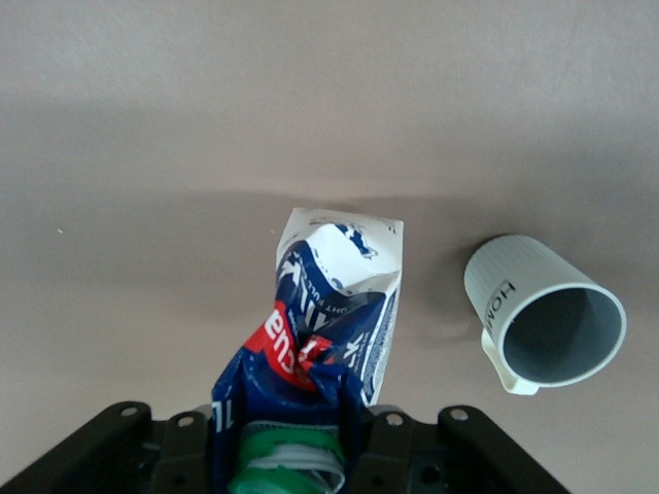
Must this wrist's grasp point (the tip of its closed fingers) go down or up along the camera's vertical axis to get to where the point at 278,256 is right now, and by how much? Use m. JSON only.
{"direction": "up", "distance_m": 0.060}

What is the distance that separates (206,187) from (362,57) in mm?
159

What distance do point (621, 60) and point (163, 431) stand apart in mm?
359

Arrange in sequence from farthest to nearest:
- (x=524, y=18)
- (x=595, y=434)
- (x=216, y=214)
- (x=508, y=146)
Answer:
(x=595, y=434) > (x=216, y=214) > (x=508, y=146) > (x=524, y=18)

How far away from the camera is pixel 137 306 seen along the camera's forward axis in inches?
14.77

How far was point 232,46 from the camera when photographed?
0.287 meters

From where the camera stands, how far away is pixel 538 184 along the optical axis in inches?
12.55

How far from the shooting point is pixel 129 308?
14.80 inches

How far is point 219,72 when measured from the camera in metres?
0.294

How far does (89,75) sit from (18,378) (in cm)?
32.5

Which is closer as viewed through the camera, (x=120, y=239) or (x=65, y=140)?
(x=65, y=140)

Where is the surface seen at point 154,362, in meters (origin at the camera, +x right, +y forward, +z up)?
(-0.179, 0.401, -0.112)

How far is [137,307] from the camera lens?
37.5 cm

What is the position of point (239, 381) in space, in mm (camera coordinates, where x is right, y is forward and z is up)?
(-28, 120, -39)

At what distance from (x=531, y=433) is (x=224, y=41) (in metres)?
0.472

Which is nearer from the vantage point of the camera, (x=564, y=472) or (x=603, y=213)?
(x=603, y=213)

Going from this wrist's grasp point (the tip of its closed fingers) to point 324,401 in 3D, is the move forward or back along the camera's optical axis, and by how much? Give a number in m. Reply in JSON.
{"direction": "back", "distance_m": 0.042}

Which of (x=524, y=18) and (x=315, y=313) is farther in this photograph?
(x=524, y=18)

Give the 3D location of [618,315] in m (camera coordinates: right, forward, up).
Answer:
(0.185, 0.257, -0.042)

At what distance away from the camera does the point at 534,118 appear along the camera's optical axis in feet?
0.984

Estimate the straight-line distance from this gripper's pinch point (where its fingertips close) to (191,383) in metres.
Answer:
0.290

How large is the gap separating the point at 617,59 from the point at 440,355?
0.913 feet

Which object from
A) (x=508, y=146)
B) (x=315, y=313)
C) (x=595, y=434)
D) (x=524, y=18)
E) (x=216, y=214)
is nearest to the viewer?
(x=315, y=313)

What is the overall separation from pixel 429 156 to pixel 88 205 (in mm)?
288

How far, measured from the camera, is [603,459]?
0.436 metres

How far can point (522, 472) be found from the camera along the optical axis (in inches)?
3.40

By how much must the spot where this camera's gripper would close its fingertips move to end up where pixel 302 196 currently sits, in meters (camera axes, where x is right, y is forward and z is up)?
(-0.015, 0.164, 0.108)
